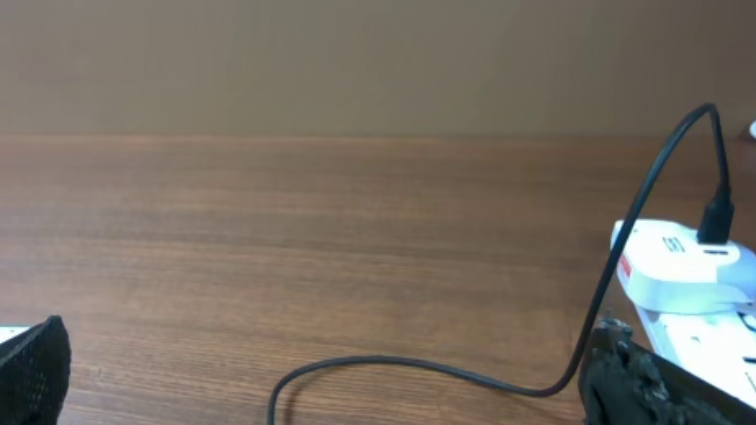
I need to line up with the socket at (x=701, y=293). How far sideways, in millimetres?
212 millimetres to the right, approximately.
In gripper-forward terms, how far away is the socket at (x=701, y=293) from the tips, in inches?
6.7 inches forward.
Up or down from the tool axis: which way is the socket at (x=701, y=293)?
Go down.
